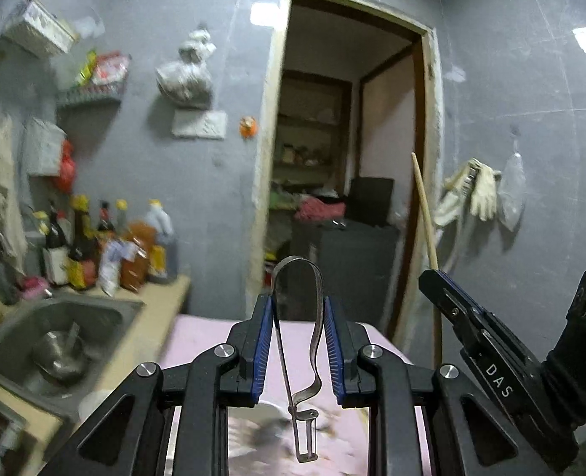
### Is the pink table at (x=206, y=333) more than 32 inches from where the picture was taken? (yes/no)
No

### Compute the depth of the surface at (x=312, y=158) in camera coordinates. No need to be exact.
214 centimetres

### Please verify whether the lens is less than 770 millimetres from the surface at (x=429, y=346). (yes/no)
No

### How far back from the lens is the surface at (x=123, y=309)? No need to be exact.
53 centimetres

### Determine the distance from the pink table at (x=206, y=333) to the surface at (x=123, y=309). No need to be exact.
24 centimetres

